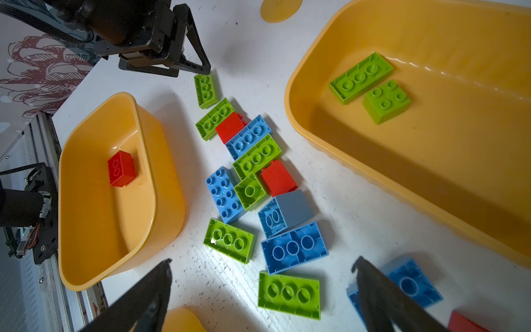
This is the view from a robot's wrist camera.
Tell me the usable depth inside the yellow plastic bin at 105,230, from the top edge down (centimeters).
6

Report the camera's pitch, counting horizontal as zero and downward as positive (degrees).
65

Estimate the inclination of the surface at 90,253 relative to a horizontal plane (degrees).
77

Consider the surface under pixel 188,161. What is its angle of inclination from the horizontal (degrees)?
0

